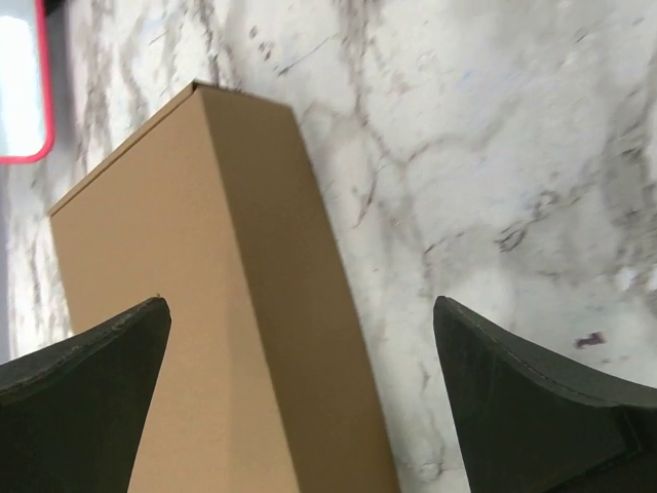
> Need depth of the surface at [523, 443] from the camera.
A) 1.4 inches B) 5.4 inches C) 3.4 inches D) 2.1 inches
C
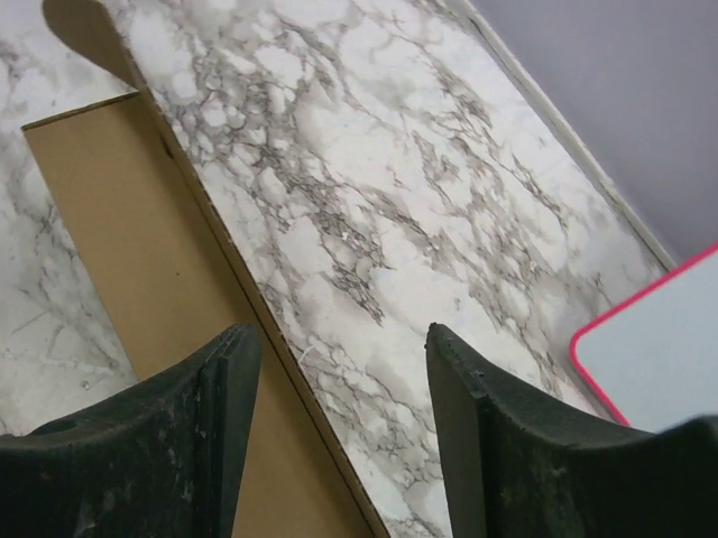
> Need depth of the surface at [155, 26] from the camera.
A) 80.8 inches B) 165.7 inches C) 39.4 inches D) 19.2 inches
D
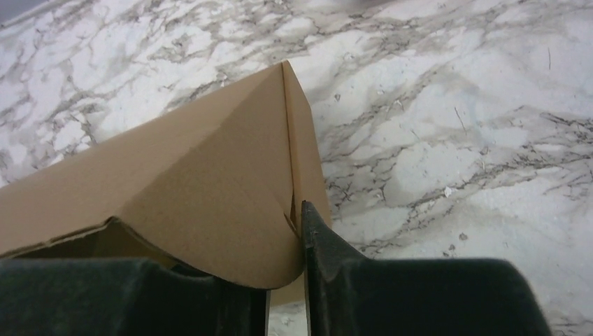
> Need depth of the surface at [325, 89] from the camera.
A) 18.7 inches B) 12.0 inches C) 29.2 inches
B
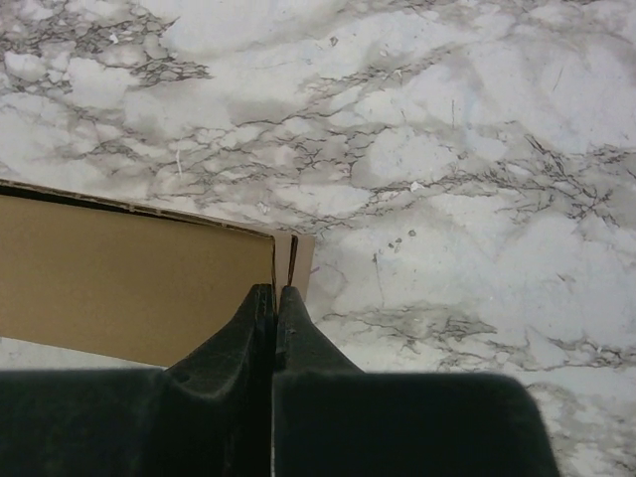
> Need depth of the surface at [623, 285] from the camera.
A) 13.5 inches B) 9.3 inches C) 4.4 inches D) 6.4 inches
A
